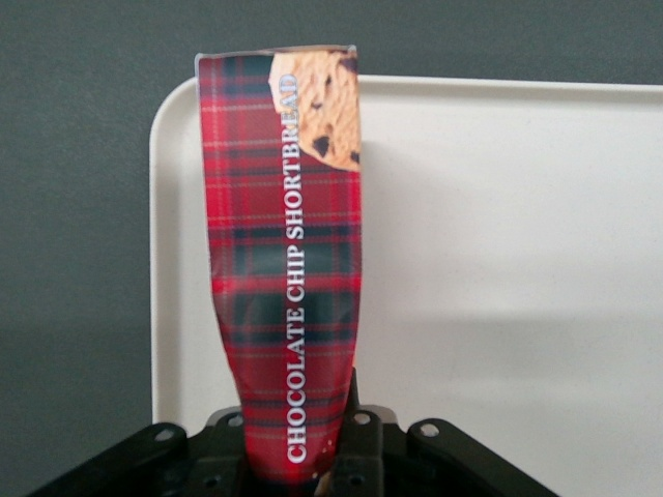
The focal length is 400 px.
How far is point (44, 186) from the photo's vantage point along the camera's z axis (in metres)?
0.193

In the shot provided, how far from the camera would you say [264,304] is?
0.325ft

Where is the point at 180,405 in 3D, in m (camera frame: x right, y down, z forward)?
(-0.076, 0.075, 0.197)

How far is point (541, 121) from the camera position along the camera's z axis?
199 mm

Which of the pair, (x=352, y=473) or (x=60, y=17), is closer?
(x=352, y=473)

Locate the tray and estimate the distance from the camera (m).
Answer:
(497,269), 0.202 m

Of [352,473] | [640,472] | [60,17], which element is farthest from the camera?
[640,472]

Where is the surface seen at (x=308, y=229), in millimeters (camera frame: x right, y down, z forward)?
(-6, -6, 98)

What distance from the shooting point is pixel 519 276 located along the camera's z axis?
202 mm

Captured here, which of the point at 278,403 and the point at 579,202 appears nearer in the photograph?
the point at 278,403

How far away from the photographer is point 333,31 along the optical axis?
19.5cm

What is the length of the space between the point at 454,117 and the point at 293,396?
15.7 cm

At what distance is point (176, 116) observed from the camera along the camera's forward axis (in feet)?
0.614

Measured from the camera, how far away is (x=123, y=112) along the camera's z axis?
0.633 feet

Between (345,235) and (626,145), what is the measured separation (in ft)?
0.605

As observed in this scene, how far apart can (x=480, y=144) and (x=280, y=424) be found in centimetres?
16.2

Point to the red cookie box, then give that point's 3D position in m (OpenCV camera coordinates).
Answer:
[285, 281], at (-0.012, 0.007, 0.099)

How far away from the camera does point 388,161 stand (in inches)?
7.73

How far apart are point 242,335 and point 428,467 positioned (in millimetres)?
57
